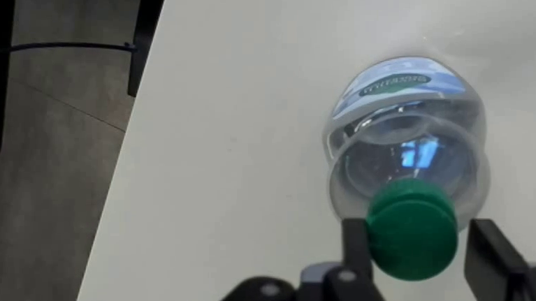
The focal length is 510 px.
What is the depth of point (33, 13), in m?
1.257
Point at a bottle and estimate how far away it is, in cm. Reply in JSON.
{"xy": [406, 126], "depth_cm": 20.9}
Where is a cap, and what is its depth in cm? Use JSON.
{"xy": [412, 221], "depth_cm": 16.8}
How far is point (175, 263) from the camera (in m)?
0.459
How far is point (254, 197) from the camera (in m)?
0.424
